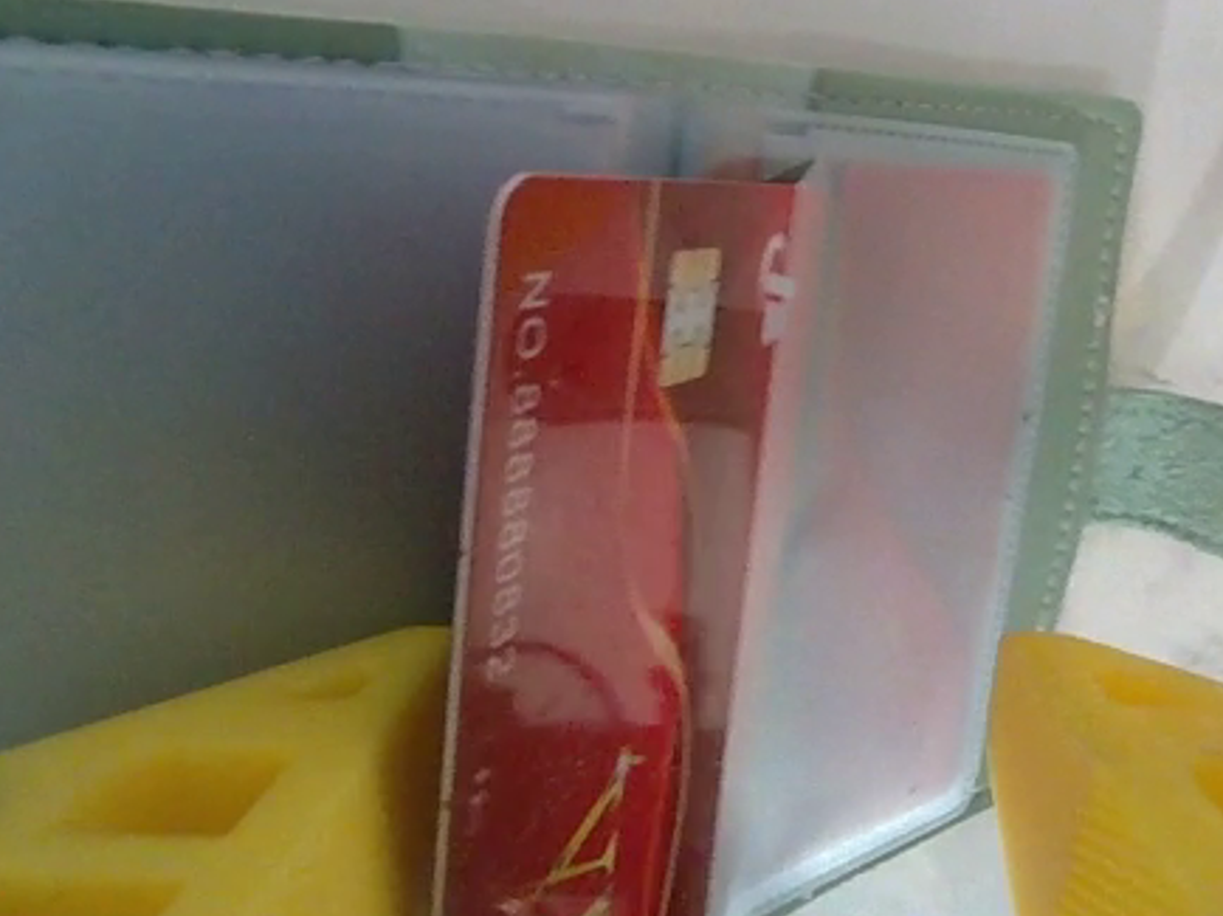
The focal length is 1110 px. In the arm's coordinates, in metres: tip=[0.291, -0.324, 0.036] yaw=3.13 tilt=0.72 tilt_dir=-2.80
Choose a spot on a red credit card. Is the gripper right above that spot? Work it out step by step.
Red credit card: at (635, 294)
Going straight down, the gripper lands at: (733, 688)
Offset right in the image ≈ -0.008 m
Offset up in the image ≈ 0.036 m
Image right, in the arm's axes = (cos(yaw), sin(yaw)) = (cos(3.13), sin(3.13)) = (-1.000, 0.012)
Image up, in the arm's axes = (-sin(yaw), cos(yaw)) = (-0.012, -1.000)
Move = offset right · image right + offset up · image up = -0.008 · (-1.000, 0.012) + 0.036 · (-0.012, -1.000) = (0.008, -0.036) m
New position = tip + move = (0.291, -0.324) + (0.008, -0.036) = (0.299, -0.360) m
Distance to move = √(0.008² + (-0.036)²) = 0.037 m
Lined up (within 0.02 m)? 0.037 ≥ 0.02, so no
